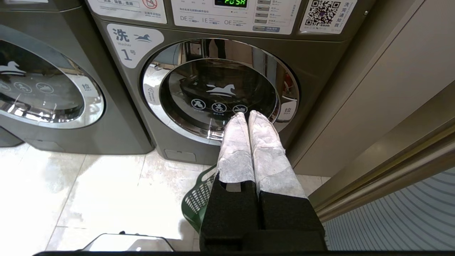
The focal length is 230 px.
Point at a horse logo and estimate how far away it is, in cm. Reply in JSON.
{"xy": [223, 91], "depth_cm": 74.8}
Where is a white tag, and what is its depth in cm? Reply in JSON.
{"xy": [327, 13], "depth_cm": 50.5}
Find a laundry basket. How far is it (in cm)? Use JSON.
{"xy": [194, 201], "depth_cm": 97.5}
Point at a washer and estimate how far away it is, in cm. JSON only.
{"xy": [68, 113], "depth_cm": 94.0}
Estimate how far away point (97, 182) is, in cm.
119.1
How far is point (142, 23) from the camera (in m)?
0.554
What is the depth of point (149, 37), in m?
0.584
